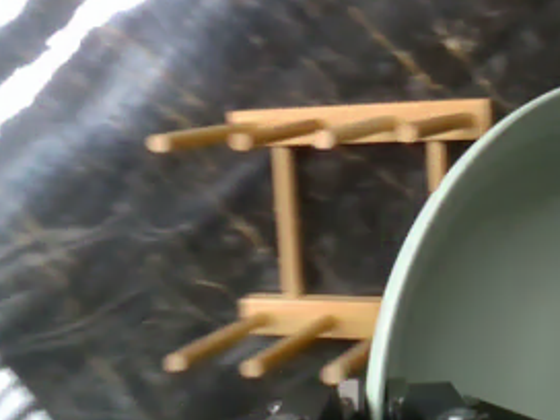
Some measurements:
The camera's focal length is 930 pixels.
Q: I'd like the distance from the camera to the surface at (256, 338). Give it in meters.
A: 0.588 meters.
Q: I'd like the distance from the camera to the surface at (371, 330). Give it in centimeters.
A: 52.7 centimeters.
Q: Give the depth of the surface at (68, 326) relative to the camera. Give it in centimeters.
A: 65.6 centimeters.
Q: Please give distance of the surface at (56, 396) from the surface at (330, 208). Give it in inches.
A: 10.0 inches.
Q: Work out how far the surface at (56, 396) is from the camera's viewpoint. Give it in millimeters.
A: 672 millimeters.
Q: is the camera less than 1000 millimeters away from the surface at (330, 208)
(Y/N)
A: Y.
